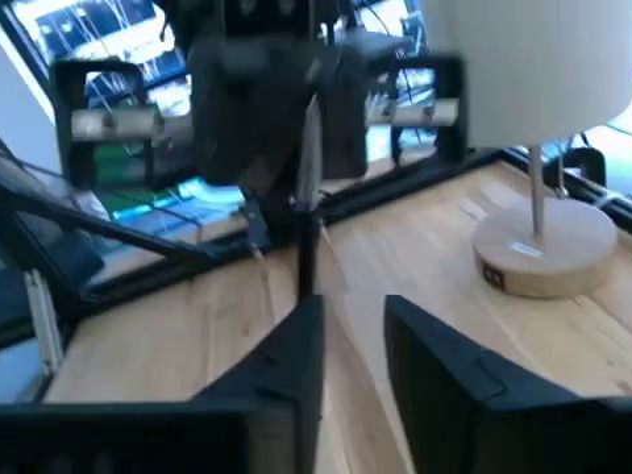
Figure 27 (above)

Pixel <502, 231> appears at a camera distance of 18.9 in.
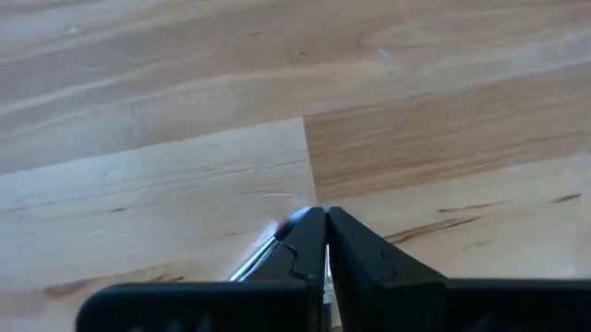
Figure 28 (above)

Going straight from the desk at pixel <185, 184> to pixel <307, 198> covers 1.6 in.
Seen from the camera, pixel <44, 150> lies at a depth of 3.6 in.
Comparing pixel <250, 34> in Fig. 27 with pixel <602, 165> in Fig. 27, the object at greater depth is pixel <602, 165> in Fig. 27.
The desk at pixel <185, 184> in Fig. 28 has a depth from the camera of 3.9 in.
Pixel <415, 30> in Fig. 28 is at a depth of 3.6 in.
